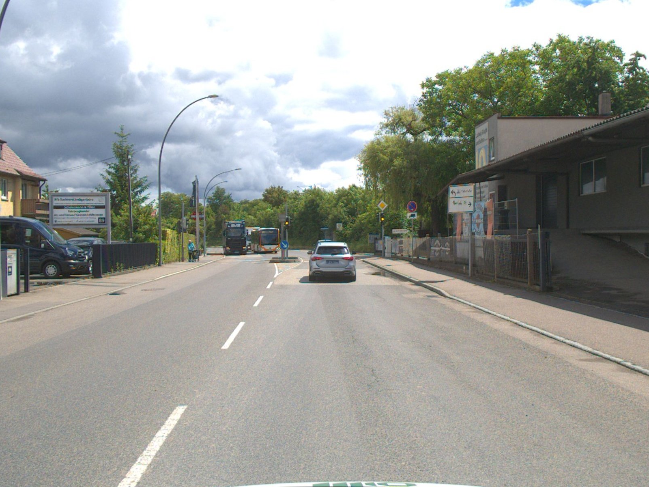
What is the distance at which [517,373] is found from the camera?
7.84 m

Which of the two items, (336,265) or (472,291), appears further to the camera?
(336,265)

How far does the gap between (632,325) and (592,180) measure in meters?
16.5

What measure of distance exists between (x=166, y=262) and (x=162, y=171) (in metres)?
5.83

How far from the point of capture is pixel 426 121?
178 feet

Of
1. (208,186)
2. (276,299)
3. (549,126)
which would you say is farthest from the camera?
(208,186)

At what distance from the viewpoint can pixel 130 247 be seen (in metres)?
32.7

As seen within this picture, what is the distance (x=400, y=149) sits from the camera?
5484 cm

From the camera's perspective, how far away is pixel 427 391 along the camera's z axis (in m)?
6.93

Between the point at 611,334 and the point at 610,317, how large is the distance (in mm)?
1975

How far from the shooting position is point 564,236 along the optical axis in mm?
25391

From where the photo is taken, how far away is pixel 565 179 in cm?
2873

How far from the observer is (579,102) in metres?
42.6

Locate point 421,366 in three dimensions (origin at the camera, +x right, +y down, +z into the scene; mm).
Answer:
(1215, 1471, 8228)

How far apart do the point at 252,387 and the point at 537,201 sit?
2803cm

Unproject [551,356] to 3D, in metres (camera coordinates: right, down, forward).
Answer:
(3.14, 1.49, 9.01)

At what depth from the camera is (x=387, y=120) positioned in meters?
59.4

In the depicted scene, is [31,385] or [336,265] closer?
[31,385]

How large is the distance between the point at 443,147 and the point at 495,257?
31.1 metres

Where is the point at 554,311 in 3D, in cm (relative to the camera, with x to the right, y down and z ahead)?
(486, 136, 1379)

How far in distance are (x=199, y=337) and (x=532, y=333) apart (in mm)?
5646

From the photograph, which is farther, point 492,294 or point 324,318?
point 492,294

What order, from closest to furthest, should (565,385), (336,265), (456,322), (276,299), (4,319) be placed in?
(565,385), (456,322), (4,319), (276,299), (336,265)
